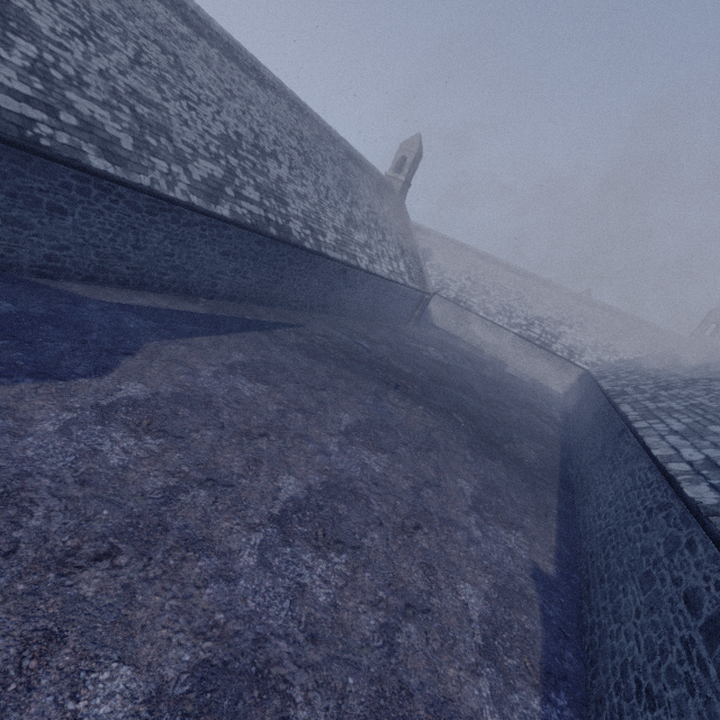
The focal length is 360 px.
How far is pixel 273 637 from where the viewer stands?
383 centimetres

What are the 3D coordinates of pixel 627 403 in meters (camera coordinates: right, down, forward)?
(9.40, 1.52, 12.67)

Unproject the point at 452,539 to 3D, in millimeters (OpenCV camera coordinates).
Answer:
(1718, 3322, 6664)

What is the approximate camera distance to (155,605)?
3.61m

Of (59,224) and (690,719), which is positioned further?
(59,224)

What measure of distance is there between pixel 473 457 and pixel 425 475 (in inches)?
110

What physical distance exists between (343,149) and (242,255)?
1331 centimetres

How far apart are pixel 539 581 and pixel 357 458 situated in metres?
4.07

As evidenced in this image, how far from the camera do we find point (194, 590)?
3.90 meters

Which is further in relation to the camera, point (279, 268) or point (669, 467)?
point (279, 268)

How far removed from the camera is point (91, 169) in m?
8.21

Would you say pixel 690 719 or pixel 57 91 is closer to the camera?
pixel 690 719

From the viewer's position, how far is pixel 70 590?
3420 mm

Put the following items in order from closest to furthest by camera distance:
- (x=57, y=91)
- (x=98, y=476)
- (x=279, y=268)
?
(x=98, y=476) → (x=57, y=91) → (x=279, y=268)

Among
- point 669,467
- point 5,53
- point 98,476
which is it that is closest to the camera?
point 98,476

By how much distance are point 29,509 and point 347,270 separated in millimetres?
16080

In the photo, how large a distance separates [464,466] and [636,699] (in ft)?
18.8

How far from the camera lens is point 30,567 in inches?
136

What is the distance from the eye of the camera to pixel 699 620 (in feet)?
12.8

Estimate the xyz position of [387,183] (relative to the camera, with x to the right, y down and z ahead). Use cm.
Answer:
(209, -1336, 2731)

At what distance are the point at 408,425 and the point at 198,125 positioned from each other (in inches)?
463

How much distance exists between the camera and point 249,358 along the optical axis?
9.84m

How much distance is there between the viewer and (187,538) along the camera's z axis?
440cm
